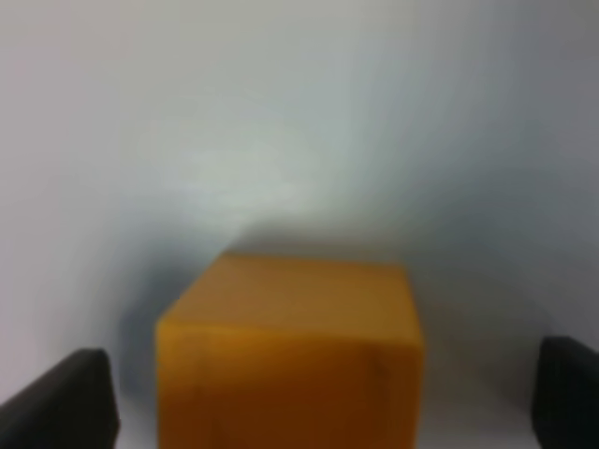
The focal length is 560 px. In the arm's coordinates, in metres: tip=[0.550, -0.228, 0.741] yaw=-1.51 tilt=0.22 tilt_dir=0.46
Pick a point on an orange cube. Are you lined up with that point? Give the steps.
Orange cube: pixel (291, 346)
Where the gripper would land: (319, 372)
Gap right in the image ≈ -0.003 m
Gap up in the image ≈ 0.018 m
Image right, in the arm's axes = (cos(yaw), sin(yaw)) = (cos(-1.51), sin(-1.51)) = (0.061, -0.998)
Image up, in the arm's axes = (-sin(yaw), cos(yaw)) = (0.998, 0.061)
Move = gap right × image right + gap up × image up = -0.003 × (0.061, -0.998) + 0.018 × (0.998, 0.061) = (0.018, 0.004) m
New position = tip + move = (0.550, -0.228) + (0.018, 0.004) = (0.568, -0.224) m
Distance to move = √(0.018² + 0.004²) = 0.018 m
Lined up (within 0.02 m)? 0.018 < 0.02, so yes
